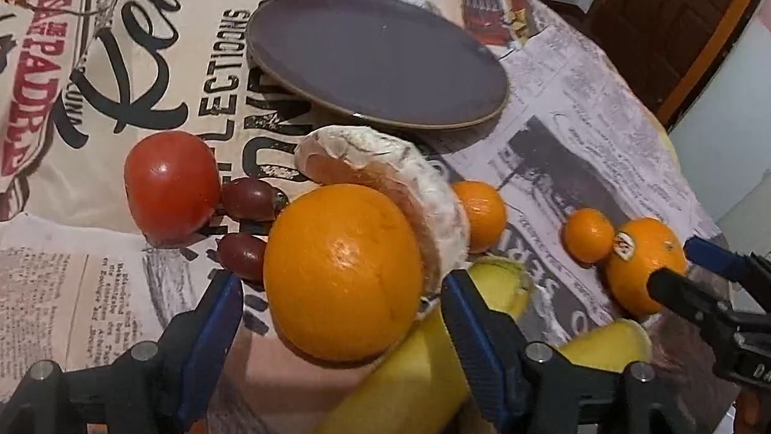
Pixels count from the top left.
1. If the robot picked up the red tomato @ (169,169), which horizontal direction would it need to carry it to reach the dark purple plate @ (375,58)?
right
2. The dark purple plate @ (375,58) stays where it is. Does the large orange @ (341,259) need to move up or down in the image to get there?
up
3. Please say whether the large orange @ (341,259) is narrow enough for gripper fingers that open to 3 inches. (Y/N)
Y
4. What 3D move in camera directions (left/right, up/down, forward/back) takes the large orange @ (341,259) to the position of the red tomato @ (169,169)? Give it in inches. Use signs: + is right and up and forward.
[-2.9, 1.1, 1.3]
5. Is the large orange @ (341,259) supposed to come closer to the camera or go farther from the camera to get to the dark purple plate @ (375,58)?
farther
